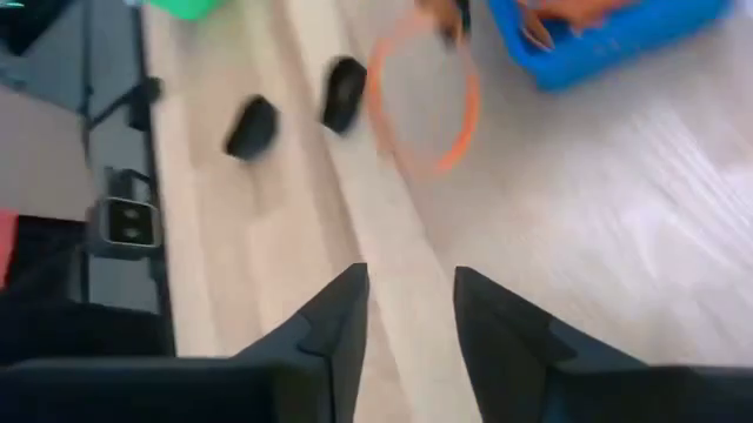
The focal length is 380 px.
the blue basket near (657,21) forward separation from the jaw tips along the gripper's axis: 87 millimetres
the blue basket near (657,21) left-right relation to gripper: right
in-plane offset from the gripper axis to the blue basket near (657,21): right: 110 millimetres, up: 77 millimetres
